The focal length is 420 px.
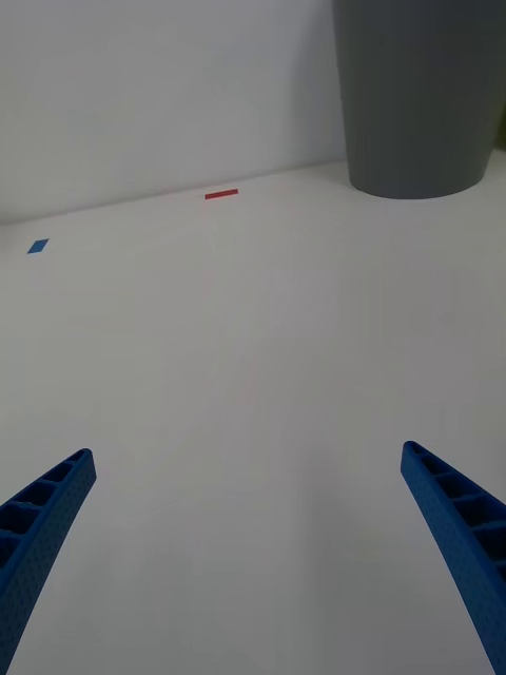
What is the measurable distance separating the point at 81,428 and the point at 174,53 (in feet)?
1.469

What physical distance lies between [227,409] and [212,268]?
0.609 ft

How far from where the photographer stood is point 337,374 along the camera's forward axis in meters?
0.266

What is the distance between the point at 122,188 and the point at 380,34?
368 millimetres

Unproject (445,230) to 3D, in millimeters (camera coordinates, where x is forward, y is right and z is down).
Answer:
(387, 182, -103)

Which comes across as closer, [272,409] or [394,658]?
[394,658]

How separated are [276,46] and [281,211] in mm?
197

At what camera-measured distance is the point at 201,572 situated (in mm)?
180

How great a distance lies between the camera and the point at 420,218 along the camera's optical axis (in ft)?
1.351

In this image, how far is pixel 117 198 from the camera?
586mm

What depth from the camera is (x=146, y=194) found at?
58.3 centimetres

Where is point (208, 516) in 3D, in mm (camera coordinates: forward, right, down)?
(202, -21, 86)

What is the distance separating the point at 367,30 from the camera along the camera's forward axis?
1.206ft

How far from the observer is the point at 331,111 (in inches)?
20.77

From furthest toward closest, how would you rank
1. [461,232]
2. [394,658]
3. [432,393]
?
1. [461,232]
2. [432,393]
3. [394,658]

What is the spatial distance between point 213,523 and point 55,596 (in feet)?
0.248

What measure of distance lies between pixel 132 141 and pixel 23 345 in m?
0.324

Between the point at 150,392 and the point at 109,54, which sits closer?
the point at 150,392

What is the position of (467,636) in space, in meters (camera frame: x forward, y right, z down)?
(0.146, 0.077, 0.106)

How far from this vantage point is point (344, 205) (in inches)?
18.25

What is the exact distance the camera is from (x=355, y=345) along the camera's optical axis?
0.938 ft

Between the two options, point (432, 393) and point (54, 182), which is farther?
point (54, 182)

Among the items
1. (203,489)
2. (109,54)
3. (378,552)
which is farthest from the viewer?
(109,54)
